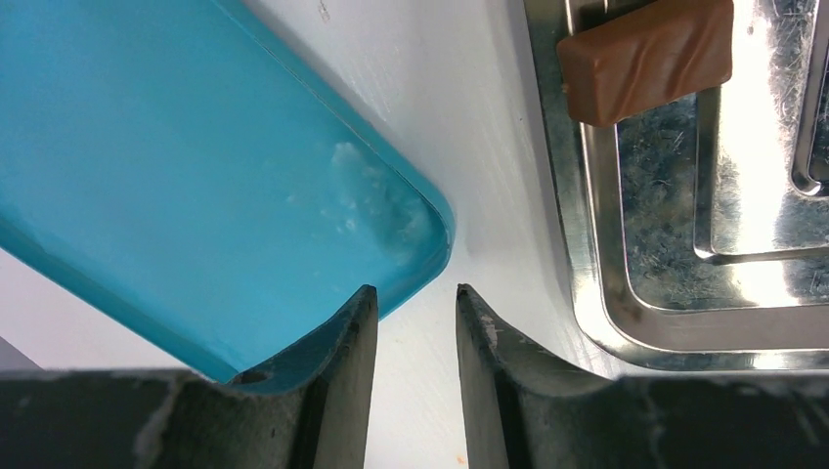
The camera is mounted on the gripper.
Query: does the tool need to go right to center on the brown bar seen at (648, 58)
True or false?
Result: True.
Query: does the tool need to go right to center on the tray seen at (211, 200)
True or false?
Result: False.
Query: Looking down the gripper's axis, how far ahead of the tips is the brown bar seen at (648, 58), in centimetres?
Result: 0.8 centimetres.
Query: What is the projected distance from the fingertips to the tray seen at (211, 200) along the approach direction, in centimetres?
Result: 4.2 centimetres.
